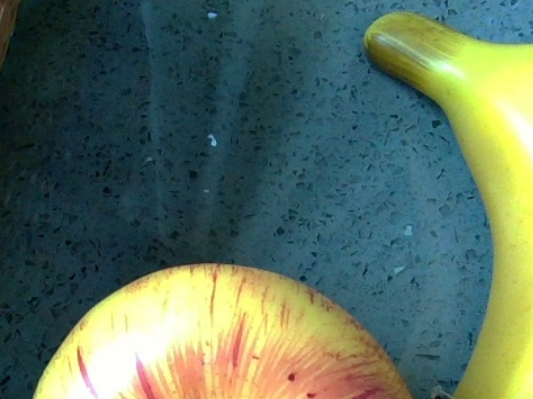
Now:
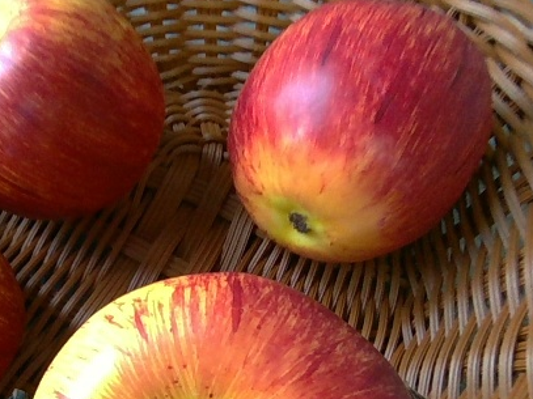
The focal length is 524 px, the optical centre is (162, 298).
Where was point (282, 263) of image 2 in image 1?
out of view
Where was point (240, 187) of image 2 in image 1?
out of view
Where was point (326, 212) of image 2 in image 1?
out of view
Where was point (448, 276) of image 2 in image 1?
out of view
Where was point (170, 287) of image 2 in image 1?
moved
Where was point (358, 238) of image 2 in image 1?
out of view
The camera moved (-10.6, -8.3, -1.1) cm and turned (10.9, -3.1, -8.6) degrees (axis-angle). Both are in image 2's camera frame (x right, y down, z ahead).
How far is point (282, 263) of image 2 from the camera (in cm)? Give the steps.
In image 1: out of view, so can't triangulate
Depth by eye ≈ 18.7 cm
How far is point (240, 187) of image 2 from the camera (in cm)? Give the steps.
In image 1: out of view, so can't triangulate
Depth by eye ≈ 16.1 cm
